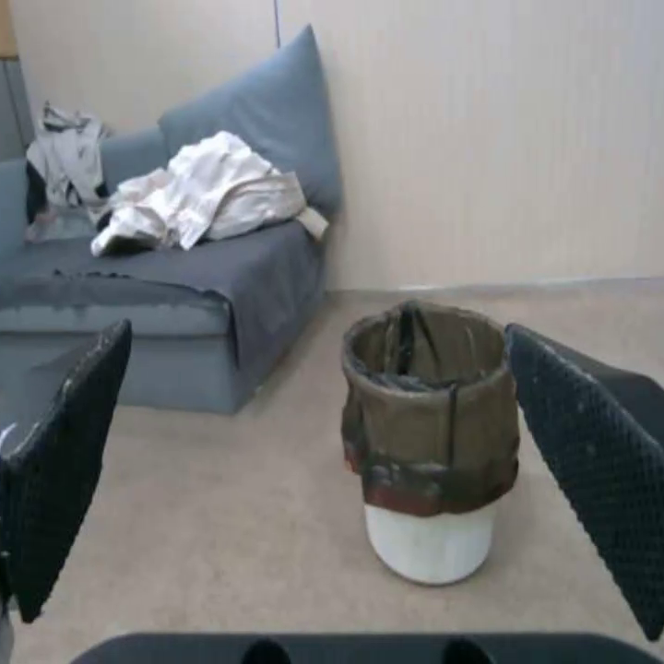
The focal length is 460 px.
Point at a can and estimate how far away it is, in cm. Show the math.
Location: (431, 441)
Opposite edges: (342, 443), (519, 443)
Span in pixels = 519 − 342 = 177 px
Real span ≈ 24.2 cm
Depth = focal length × real span / span in pixels = 460 × 24.2 / 177 = 62.9 cm
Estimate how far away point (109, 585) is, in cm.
77.5
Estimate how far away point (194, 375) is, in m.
1.178
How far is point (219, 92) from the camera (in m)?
1.625
